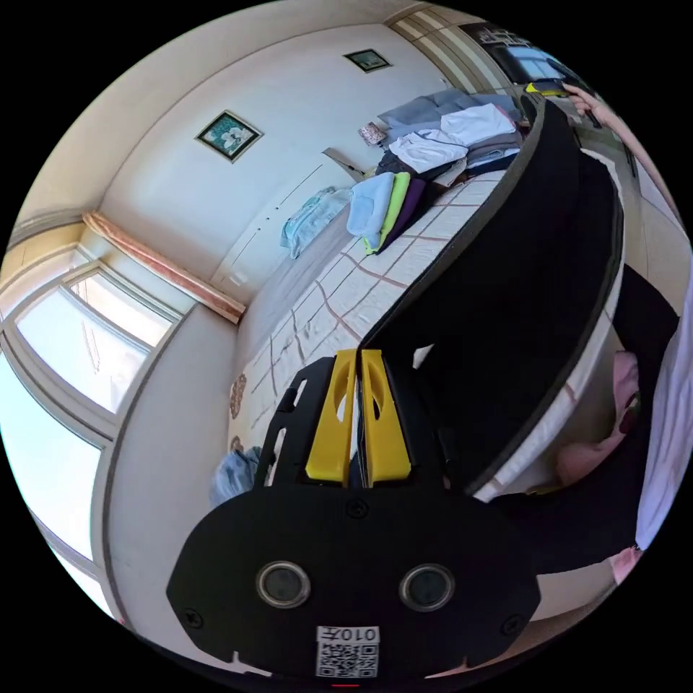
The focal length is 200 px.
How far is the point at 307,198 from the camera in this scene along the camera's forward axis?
2.066 metres

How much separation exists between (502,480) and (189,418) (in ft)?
4.843

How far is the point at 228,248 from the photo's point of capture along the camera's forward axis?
210.4cm

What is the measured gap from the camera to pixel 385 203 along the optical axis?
69.1 centimetres

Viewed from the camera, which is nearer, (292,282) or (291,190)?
(292,282)

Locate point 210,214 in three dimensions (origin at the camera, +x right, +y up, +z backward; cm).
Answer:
(-168.6, 170.7, -177.1)

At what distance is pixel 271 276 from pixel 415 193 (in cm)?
205.3

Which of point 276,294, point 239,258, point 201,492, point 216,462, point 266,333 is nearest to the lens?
point 201,492

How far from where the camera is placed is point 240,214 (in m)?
1.928

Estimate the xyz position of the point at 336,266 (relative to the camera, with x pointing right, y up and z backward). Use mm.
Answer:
(-64, 486, -1060)

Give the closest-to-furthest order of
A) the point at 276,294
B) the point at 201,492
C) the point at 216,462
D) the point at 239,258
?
the point at 201,492 < the point at 216,462 < the point at 276,294 < the point at 239,258

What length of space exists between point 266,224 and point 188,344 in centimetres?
171.5

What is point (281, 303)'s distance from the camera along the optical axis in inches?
56.61

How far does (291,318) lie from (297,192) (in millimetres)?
2026

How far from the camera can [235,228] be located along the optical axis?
78.90 inches

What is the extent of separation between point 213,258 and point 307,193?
1454 mm

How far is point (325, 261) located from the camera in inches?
47.87

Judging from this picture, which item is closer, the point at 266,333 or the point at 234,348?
the point at 266,333

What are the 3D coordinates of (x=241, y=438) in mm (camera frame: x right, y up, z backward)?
(-548, -434, -903)

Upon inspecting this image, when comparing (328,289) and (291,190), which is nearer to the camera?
(328,289)

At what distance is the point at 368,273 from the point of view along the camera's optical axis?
0.791 meters

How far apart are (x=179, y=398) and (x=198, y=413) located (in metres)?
0.170

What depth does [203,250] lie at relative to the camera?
6.499ft
